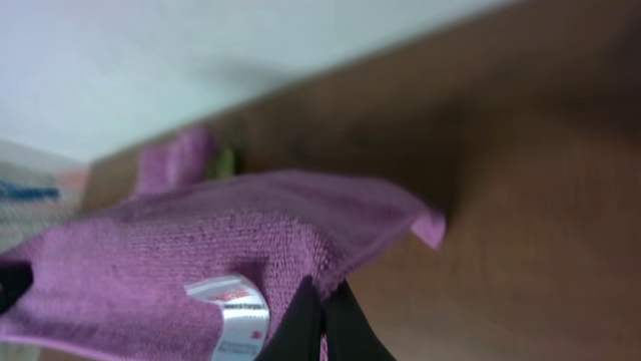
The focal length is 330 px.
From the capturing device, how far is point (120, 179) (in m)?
0.690

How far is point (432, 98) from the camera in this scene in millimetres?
324

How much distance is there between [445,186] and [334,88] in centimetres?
18.5

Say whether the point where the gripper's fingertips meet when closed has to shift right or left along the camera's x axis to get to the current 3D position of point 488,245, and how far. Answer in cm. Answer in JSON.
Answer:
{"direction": "right", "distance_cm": 14.0}

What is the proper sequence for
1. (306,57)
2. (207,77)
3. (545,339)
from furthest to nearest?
(207,77) → (306,57) → (545,339)

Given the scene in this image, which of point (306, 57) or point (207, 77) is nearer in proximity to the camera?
point (306, 57)

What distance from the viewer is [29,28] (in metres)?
0.424

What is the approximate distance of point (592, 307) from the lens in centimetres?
21.9

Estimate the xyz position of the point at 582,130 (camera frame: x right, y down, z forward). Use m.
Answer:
(0.202, -0.037, 0.246)

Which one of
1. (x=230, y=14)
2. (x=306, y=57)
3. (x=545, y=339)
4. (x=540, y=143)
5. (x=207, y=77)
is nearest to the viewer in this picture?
(x=545, y=339)

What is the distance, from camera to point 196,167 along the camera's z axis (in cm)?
43.7

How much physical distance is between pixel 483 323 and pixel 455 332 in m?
0.023

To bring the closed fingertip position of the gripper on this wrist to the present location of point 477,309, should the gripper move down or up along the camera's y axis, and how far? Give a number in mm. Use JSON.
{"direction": "down", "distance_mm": 69}

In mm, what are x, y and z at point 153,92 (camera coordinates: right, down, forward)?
(-275, -145, 543)

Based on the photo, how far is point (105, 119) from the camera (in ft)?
2.084

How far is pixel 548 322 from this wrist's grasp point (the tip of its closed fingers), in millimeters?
225

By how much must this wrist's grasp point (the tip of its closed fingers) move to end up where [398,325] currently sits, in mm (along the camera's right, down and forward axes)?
(72, 96, 195)

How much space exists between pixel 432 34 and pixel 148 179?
41.0 centimetres

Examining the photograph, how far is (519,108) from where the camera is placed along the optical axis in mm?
275

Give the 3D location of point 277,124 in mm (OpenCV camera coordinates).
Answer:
(-54, -74, 445)

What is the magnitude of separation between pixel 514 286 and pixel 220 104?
0.473 meters

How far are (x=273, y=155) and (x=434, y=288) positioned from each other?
0.832 ft

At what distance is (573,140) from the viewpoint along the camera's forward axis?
24.8 centimetres

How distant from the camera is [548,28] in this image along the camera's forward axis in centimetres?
27.7

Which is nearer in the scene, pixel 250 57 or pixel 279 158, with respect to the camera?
pixel 279 158

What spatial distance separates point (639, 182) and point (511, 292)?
0.114 metres
